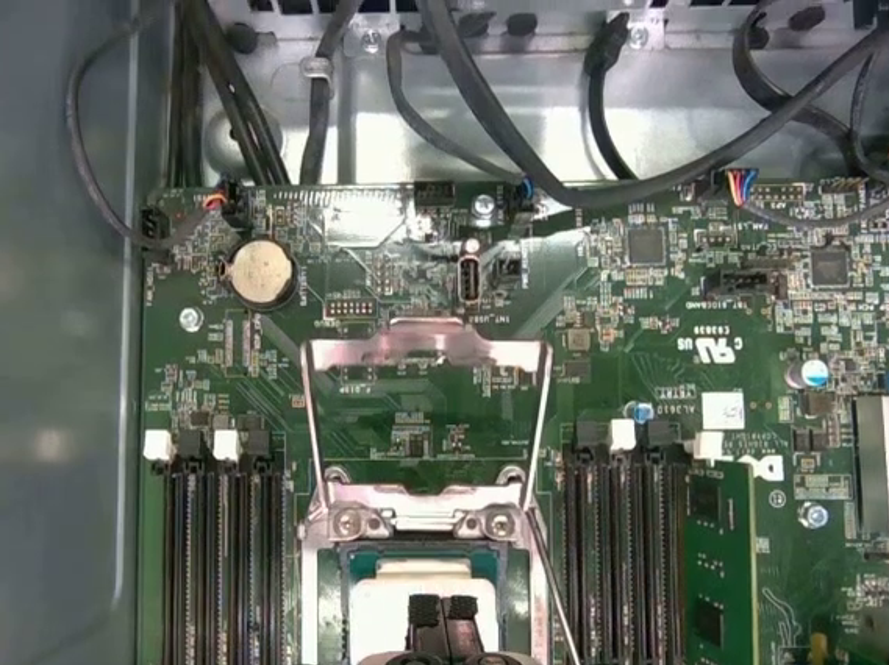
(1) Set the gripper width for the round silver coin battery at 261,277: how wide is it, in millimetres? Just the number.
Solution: 22
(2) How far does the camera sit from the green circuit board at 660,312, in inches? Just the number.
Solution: 7.7
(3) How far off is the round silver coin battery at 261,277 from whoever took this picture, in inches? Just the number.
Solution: 7.6
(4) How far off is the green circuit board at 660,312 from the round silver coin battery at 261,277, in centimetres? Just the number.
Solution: 12.6
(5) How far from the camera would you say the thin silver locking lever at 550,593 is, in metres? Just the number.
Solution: 0.189
